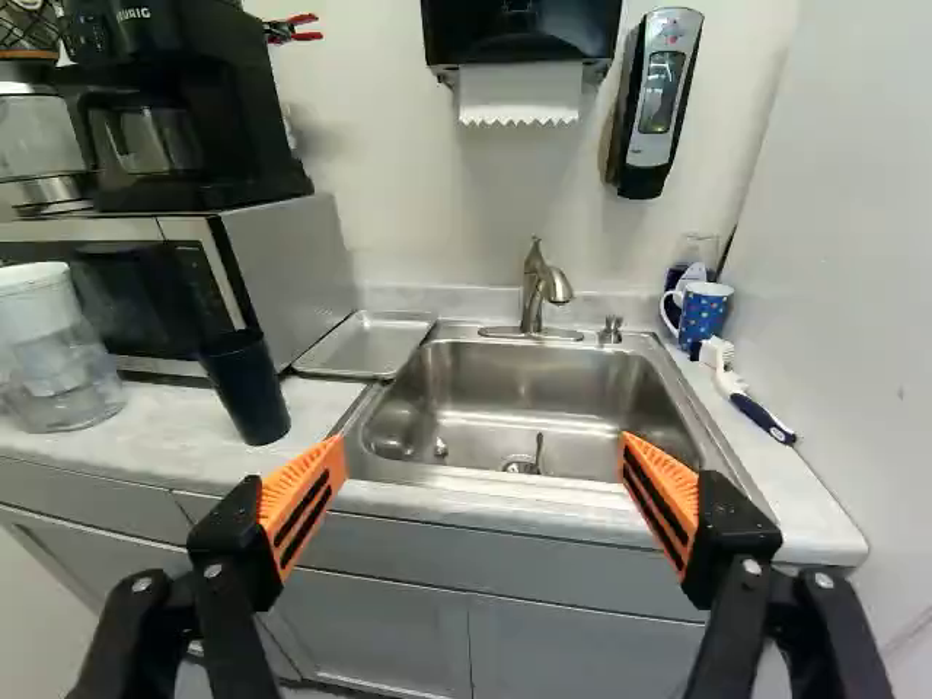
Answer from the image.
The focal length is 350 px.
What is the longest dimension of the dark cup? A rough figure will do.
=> 18 centimeters
